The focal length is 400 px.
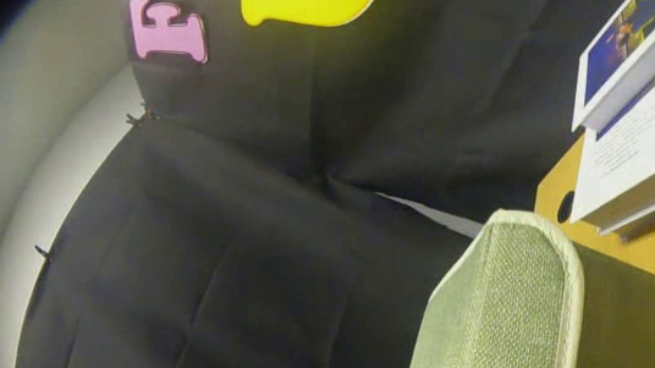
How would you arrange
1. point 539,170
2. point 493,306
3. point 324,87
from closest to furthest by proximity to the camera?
point 493,306, point 539,170, point 324,87

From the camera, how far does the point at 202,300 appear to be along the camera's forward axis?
0.951 metres

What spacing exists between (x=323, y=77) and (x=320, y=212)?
38.5 centimetres

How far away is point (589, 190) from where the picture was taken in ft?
1.024

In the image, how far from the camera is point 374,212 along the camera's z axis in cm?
101.4

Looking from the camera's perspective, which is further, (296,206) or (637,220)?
(296,206)

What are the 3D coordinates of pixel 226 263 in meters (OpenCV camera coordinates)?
(-0.267, 0.205, 0.998)

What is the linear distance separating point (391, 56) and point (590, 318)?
664 millimetres

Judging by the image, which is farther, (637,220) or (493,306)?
(637,220)

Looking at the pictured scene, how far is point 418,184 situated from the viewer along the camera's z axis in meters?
0.978

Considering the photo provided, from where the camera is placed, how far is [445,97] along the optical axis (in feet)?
2.399

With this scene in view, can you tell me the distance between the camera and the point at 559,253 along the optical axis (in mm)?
178

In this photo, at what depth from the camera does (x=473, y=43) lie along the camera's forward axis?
2.001ft

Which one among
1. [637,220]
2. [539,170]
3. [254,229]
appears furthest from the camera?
[254,229]

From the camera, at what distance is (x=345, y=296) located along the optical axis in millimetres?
902

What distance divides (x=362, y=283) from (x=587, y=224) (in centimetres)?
57.7

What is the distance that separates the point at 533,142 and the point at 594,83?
39.0 cm

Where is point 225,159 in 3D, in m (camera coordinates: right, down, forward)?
(-0.314, -0.096, 1.193)

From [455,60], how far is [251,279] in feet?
2.314

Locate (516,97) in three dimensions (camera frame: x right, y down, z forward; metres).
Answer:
(0.309, -0.188, 0.644)

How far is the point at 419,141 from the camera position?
861mm

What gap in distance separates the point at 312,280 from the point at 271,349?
0.676 ft

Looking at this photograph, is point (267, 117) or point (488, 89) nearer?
point (488, 89)
